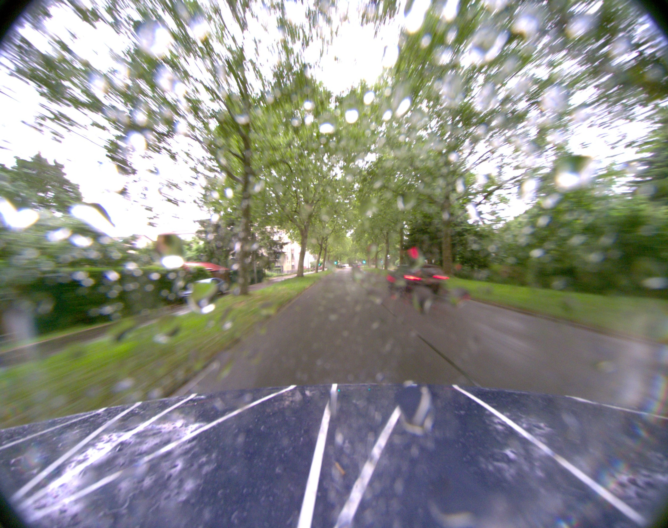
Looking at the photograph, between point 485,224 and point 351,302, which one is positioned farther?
point 485,224

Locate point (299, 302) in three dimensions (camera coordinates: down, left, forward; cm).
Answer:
(161, 161, 1057)

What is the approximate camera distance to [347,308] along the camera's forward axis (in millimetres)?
8904

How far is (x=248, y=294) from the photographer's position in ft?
37.4

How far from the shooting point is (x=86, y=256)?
1232 centimetres

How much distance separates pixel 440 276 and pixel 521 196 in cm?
1938

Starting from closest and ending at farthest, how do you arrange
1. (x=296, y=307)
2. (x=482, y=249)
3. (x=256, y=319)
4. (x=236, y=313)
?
(x=256, y=319) → (x=236, y=313) → (x=296, y=307) → (x=482, y=249)

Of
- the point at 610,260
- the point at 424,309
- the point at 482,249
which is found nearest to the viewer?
the point at 424,309

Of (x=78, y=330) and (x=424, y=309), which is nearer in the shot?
(x=424, y=309)

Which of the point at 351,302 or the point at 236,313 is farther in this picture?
the point at 351,302

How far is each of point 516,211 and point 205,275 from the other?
92.0ft

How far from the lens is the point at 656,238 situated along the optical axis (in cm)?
1024

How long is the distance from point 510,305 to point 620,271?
31.9 feet

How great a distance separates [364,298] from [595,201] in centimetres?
1965

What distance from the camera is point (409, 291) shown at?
9.32m

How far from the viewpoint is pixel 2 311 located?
7769mm

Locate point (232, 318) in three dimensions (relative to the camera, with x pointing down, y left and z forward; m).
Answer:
(1.53, 3.02, 6.90)

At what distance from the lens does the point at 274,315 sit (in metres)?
7.76

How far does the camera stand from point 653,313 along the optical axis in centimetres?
583

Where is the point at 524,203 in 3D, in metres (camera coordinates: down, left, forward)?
(-5.27, -15.74, 19.56)

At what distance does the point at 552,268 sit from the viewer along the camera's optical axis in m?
15.0

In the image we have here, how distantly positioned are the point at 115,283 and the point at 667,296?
25.2m

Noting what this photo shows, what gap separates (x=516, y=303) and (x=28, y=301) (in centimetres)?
1724
